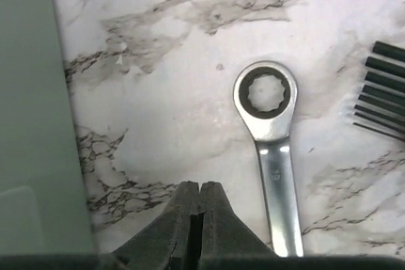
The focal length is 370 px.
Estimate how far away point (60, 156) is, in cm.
21.6
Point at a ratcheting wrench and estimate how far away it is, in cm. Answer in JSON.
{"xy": [275, 151], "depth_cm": 20.6}
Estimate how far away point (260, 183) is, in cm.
21.8
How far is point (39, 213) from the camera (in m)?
0.17
